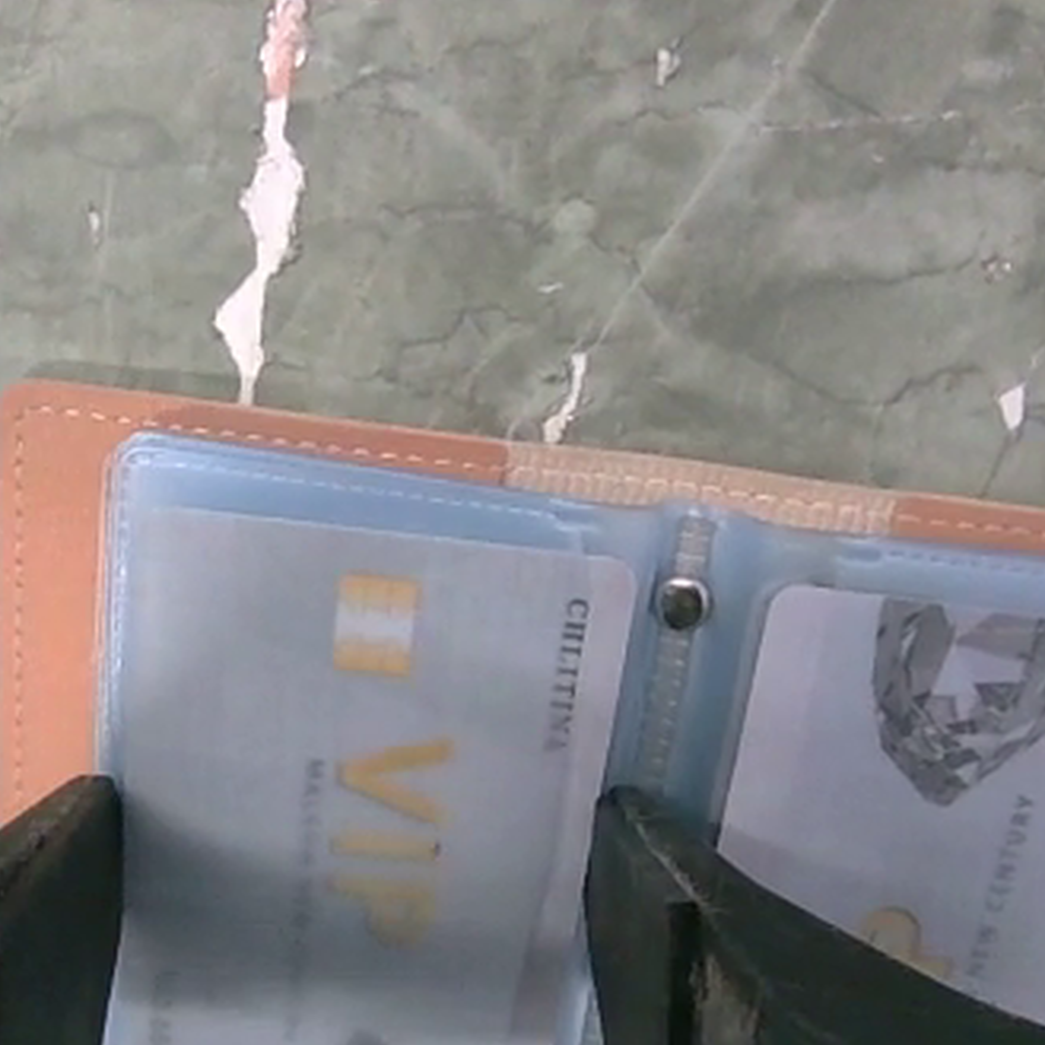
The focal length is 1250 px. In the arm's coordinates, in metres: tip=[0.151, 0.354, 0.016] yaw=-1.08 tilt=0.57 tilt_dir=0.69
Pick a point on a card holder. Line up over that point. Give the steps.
Card holder: at (379, 678)
Spot straight below the gripper: (382, 802)
Gap right in the picture ~ 0.000 m
Gap up in the picture ~ 0.018 m
Picture right, in the arm's axes = (cos(yaw), sin(yaw)) = (cos(-1.08), sin(-1.08)) = (0.471, -0.882)
Picture up, in the arm's axes = (-sin(yaw), cos(yaw)) = (0.882, 0.471)
Move = gap right * picture right + gap up * picture up = 0.000 * (0.471, -0.882) + 0.018 * (0.882, 0.471) = (0.016, 0.008) m
Goal = tip + move = (0.151, 0.354) + (0.016, 0.008) = (0.167, 0.362) m
Length of the move = sqrt(0.016**2 + 0.008**2) = 0.018 m
Lined up before the move (within 0.02 m)? 0.018 < 0.02, so yes
